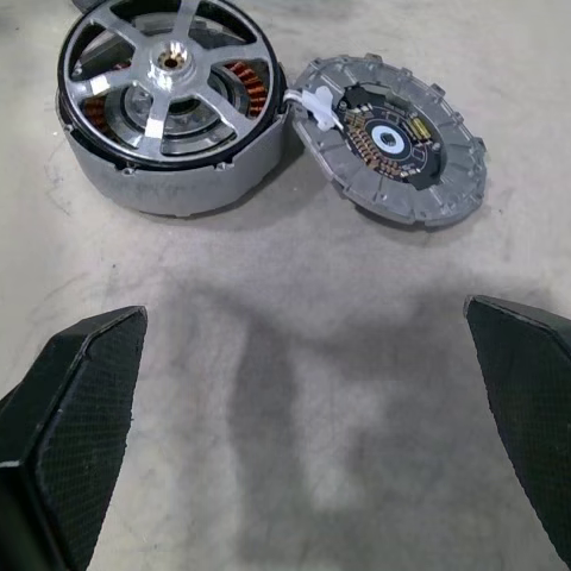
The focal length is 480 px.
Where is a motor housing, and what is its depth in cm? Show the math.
Pixel: (179, 181)
Opposite edges: (56, 108), (288, 108)
Size in pixels = 288 - 56 = 232 px
True size ≈ 8.8 cm
Distance = focal length × true size / size in pixels = 480 × 8.8 / 232 = 18.2 cm
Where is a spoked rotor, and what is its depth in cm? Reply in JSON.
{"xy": [168, 94], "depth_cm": 17.8}
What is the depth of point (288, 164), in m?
0.209
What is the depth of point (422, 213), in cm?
18.2
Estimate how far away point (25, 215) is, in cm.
19.2
